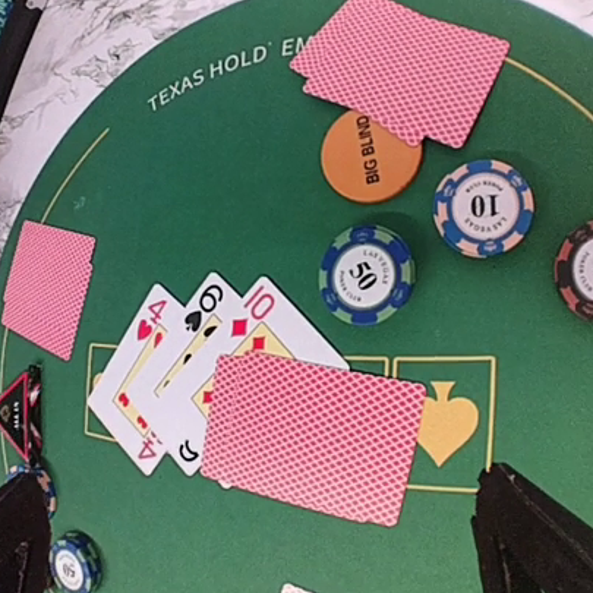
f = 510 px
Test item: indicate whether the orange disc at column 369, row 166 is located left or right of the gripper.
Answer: Right
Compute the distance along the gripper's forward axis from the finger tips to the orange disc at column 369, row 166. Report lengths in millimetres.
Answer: 157 millimetres
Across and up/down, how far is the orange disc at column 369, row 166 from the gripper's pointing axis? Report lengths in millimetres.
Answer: Right 50 millimetres, then up 24 millimetres
